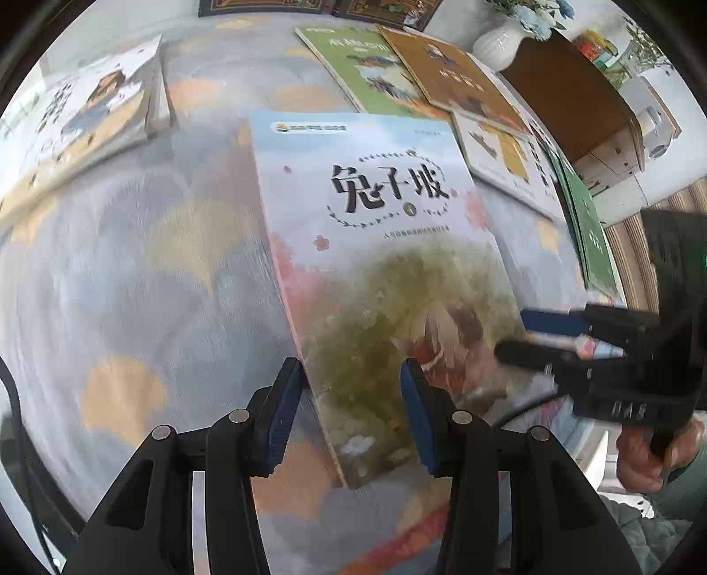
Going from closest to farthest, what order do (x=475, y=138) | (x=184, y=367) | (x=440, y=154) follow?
1. (x=184, y=367)
2. (x=440, y=154)
3. (x=475, y=138)

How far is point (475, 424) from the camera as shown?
69 mm

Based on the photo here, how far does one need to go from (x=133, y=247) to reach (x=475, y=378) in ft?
0.684

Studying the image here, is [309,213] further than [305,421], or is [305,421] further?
[309,213]

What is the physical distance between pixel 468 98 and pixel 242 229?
283 millimetres

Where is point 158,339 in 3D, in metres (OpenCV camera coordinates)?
(-0.089, 0.021, 0.102)

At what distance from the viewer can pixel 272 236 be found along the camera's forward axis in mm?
129

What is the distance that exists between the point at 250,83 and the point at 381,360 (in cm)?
22.4

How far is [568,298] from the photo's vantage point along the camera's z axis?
0.226 metres

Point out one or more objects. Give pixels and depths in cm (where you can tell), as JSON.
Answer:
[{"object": "white book", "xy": [499, 155], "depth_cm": 21.9}, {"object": "dark green book", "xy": [587, 230]}, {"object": "mermaid cover", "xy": [89, 110]}, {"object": "orange-brown book", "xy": [450, 74], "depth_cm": 23.3}, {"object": "patterned tablecloth", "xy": [132, 265], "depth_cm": 10.4}, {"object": "brown cabinet", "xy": [570, 92]}]

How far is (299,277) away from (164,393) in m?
0.087

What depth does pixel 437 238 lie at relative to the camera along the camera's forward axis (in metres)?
0.162

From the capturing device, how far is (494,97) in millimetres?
252

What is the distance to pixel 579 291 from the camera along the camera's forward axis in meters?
0.243

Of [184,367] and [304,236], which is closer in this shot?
[184,367]

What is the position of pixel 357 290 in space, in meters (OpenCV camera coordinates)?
(0.003, -0.002, 0.136)

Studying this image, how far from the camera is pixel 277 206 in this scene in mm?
133

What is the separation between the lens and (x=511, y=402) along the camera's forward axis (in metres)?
0.160
